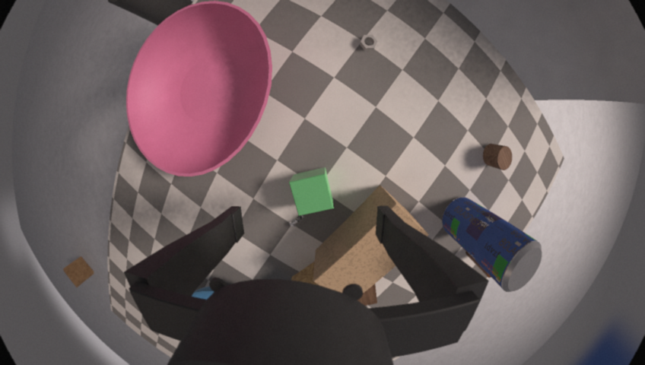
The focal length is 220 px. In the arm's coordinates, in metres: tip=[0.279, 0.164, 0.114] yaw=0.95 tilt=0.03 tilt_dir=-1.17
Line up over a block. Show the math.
Block: pixel (311, 192)
Going straight down, the gripper lands at: (313, 193)
Error right in the picture ≈ -0.002 m
Error up in the picture ≈ 0.002 m
Picture right, in the arm's axes = (cos(yaw), sin(yaw)) = (cos(0.95), sin(0.95)) = (0.582, 0.813)
Picture up, in the arm's axes = (-sin(yaw), cos(yaw)) = (-0.813, 0.582)
Move = error right · picture right + error up · picture up = -0.002 · (0.582, 0.813) + 0.002 · (-0.813, 0.582) = (-0.003, 0.000) m
Target = tip + move = (0.279, 0.164) + (-0.003, 0.000) = (0.276, 0.164) m
Distance to move = √((-0.003)² + 0.000²) = 0.003 m
Lined up before moving (within 0.02 m)? 0.003 < 0.02, so yes
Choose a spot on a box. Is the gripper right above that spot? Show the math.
Box: pixel (358, 246)
Going straight down, the gripper lands at: (313, 193)
Error right in the picture ≈ 0.042 m
Error up in the picture ≈ -0.043 m
Picture right, in the arm's axes = (cos(yaw), sin(yaw)) = (cos(0.95), sin(0.95)) = (0.582, 0.813)
Picture up, in the arm's axes = (-sin(yaw), cos(yaw)) = (-0.813, 0.582)
Move = error right · picture right + error up · picture up = 0.042 · (0.582, 0.813) + (-0.043) · (-0.813, 0.582) = (0.059, 0.009) m
Target = tip + move = (0.279, 0.164) + (0.059, 0.009) = (0.338, 0.173) m
Distance to move = √(0.059² + 0.009²) = 0.060 m
Lined up (within 0.02 m)? 0.060 ≥ 0.02, so no
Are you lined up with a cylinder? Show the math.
Cylinder: pixel (497, 156)
Going straight down, the gripper lands at: (313, 193)
Error right in the picture ≈ 0.215 m
Error up in the picture ≈ 0.041 m
Picture right, in the arm's axes = (cos(yaw), sin(yaw)) = (cos(0.95), sin(0.95)) = (0.582, 0.813)
Picture up, in the arm's axes = (-sin(yaw), cos(yaw)) = (-0.813, 0.582)
Move = error right · picture right + error up · picture up = 0.215 · (0.582, 0.813) + 0.041 · (-0.813, 0.582) = (0.092, 0.199) m
Target = tip + move = (0.279, 0.164) + (0.092, 0.199) = (0.371, 0.363) m
Distance to move = √(0.092² + 0.199²) = 0.219 m
Lined up (within 0.02 m)? 0.219 ≥ 0.02, so no
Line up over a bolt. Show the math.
Bolt: pixel (296, 221)
Going straight down, the gripper lands at: (313, 193)
Error right in the picture ≈ -0.022 m
Error up in the picture ≈ -0.043 m
Picture right, in the arm's axes = (cos(yaw), sin(yaw)) = (cos(0.95), sin(0.95)) = (0.582, 0.813)
Picture up, in the arm's axes = (-sin(yaw), cos(yaw)) = (-0.813, 0.582)
Move = error right · picture right + error up · picture up = -0.022 · (0.582, 0.813) + (-0.043) · (-0.813, 0.582) = (0.022, -0.043) m
Target = tip + move = (0.279, 0.164) + (0.022, -0.043) = (0.301, 0.121) m
Distance to move = √(0.022² + (-0.043)²) = 0.048 m
Lined up before moving (within 0.02 m)? 0.048 ≥ 0.02, so no
